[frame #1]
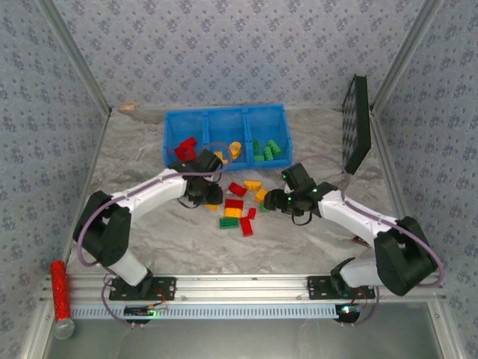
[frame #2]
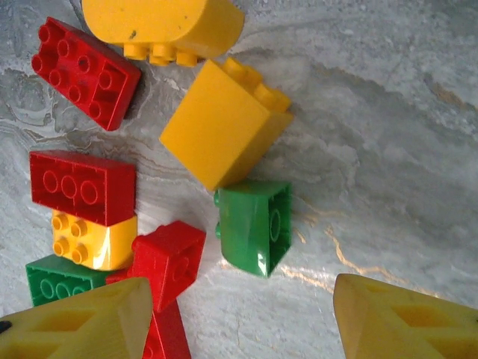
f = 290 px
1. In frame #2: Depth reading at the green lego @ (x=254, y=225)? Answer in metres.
0.108 metres
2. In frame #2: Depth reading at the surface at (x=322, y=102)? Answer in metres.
0.120 metres
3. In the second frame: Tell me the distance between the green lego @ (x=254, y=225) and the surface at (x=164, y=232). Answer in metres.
0.058 metres
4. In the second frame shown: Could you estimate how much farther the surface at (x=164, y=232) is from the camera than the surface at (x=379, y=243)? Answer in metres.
0.026 metres
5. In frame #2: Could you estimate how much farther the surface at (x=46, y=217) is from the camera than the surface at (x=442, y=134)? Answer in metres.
0.107 metres
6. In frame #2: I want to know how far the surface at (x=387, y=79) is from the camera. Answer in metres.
0.109 metres
